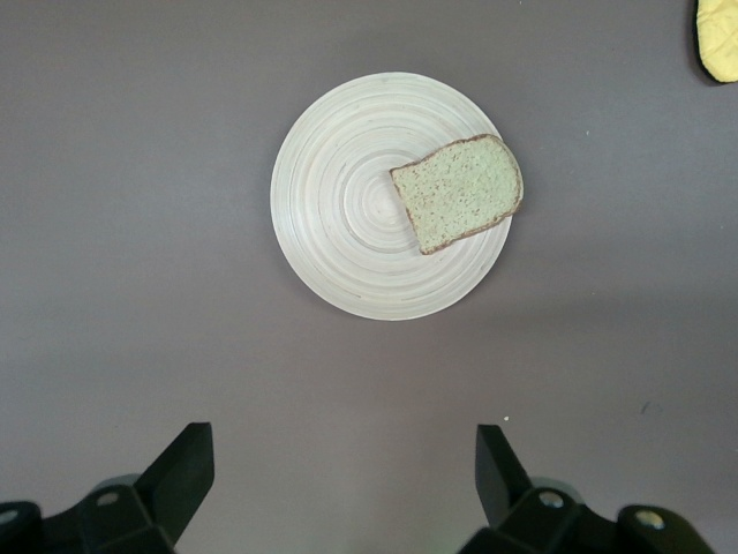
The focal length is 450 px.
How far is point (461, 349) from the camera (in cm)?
62.0
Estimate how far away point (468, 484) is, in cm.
64.8
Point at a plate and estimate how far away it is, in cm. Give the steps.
Location: (341, 224)
Edge pixels: (371, 75), (405, 319)
Apparent span = √((405 - 371)² + (319 - 75)²) = 246 px
Physical span ≈ 30.2 cm
Distance from the camera = focal length · physical span / apparent span = 450 · 30.2 / 246 = 55.2 cm
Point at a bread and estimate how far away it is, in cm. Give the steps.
Location: (465, 187)
Edge pixels: (407, 213), (517, 165)
Apparent span = √((517 - 407)² + (213 - 165)²) = 120 px
Physical span ≈ 14.1 cm
Distance from the camera = focal length · physical span / apparent span = 450 · 14.1 / 120 = 52.9 cm
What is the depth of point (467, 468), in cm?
64.4
